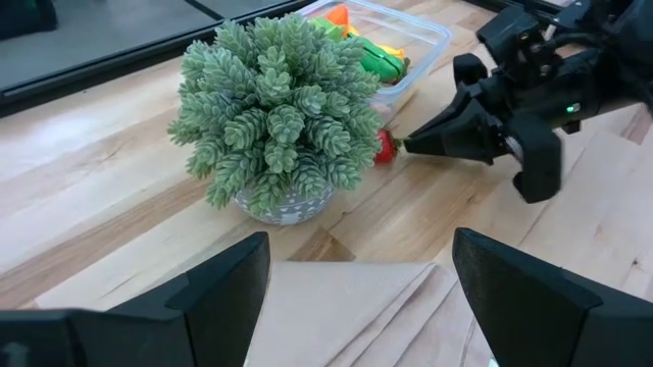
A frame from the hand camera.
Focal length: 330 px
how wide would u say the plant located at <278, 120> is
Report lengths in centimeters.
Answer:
Around 13.5 cm across.
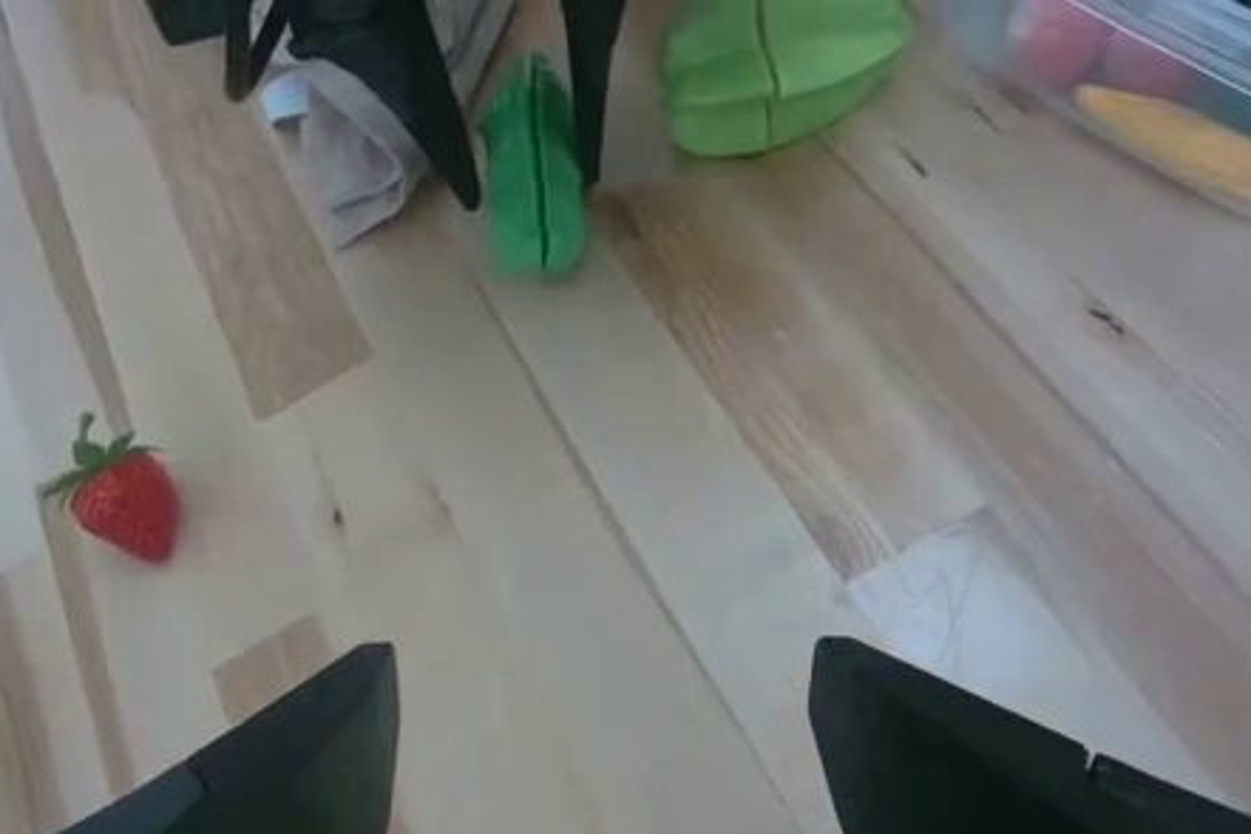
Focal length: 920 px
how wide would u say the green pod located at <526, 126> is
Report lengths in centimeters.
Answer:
Around 2.8 cm across.
